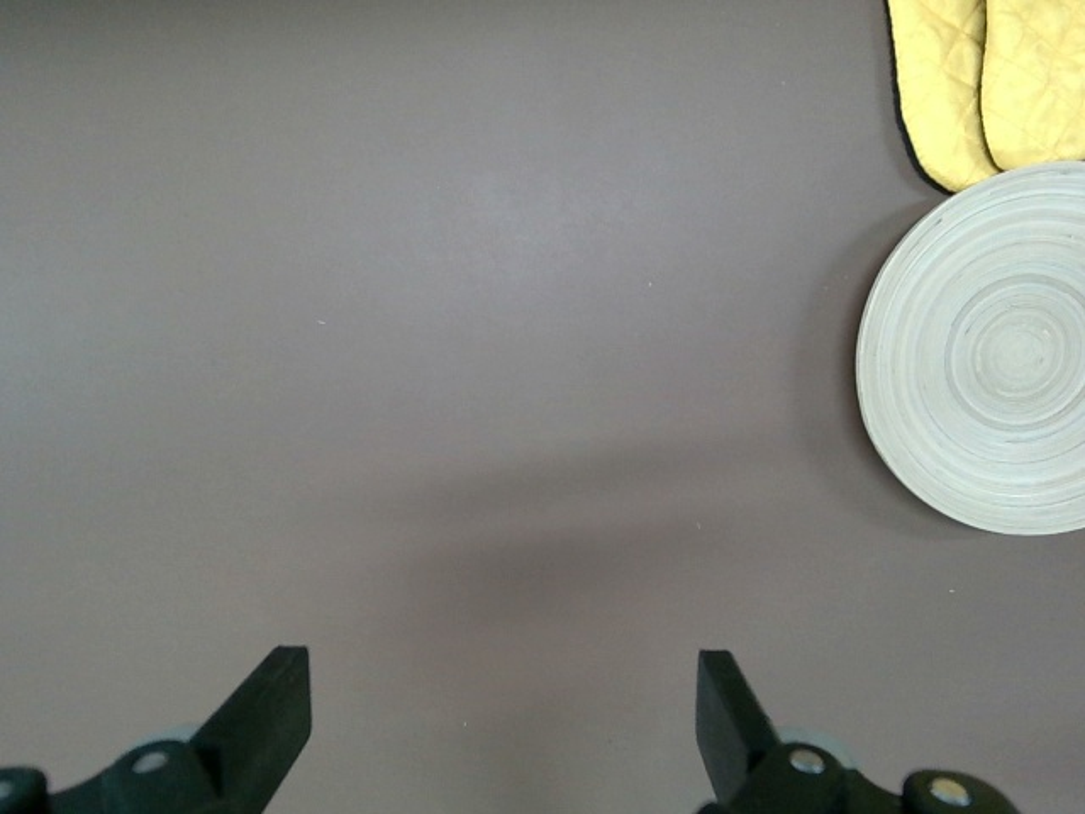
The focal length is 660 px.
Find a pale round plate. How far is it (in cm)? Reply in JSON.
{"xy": [970, 356], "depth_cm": 54.8}
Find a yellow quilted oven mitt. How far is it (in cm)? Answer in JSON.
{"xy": [936, 33], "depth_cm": 51.9}
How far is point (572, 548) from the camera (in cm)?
58.3
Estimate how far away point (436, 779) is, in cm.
62.1
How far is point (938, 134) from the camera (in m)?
0.527
